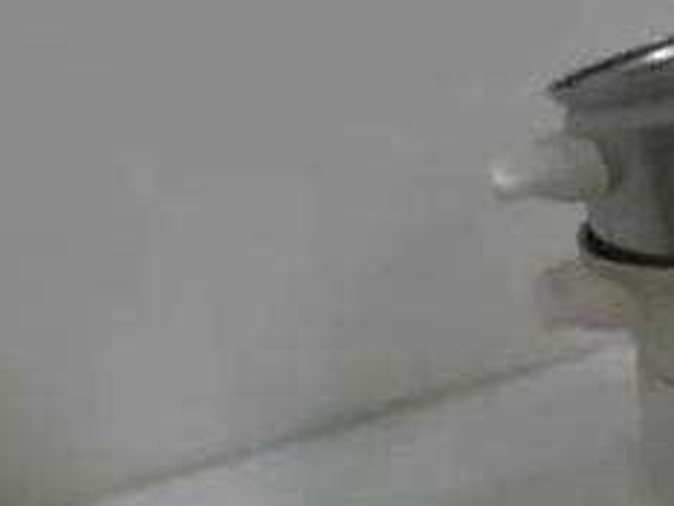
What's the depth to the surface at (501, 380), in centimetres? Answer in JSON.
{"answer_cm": 74.0}
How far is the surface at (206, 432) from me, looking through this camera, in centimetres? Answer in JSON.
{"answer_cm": 76.3}
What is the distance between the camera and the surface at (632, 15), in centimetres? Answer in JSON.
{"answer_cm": 70.9}
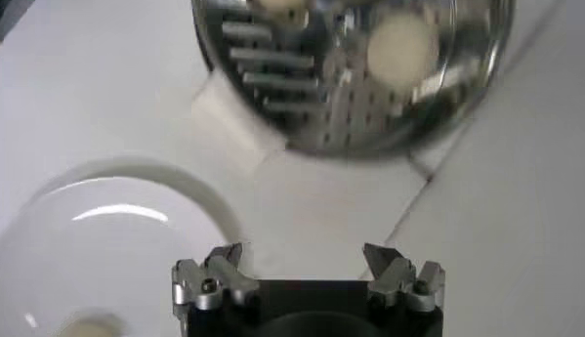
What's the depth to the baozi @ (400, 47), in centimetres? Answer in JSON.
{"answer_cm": 31.7}
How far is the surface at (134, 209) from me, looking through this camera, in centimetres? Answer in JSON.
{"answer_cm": 43.4}
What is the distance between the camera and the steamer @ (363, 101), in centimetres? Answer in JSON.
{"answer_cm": 35.5}
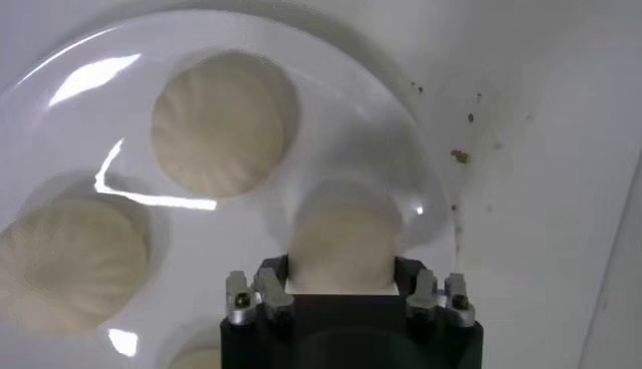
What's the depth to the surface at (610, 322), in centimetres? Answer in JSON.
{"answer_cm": 27.0}
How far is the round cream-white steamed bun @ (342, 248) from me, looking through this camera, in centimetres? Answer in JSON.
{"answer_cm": 22.1}
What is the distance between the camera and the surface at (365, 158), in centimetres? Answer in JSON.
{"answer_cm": 22.5}
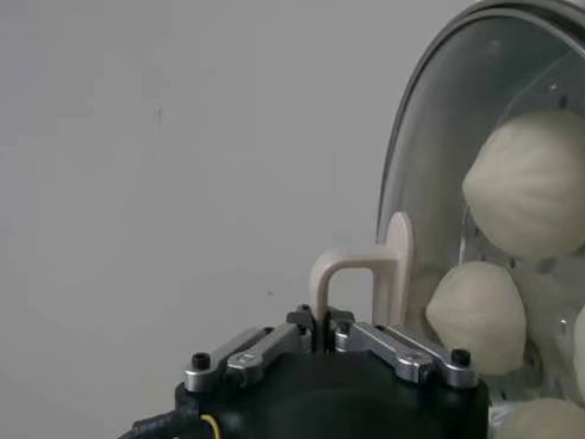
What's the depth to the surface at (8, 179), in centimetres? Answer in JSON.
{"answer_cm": 50.5}
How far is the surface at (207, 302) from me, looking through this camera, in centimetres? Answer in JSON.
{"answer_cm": 51.4}
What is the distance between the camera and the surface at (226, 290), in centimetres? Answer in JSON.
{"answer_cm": 51.3}
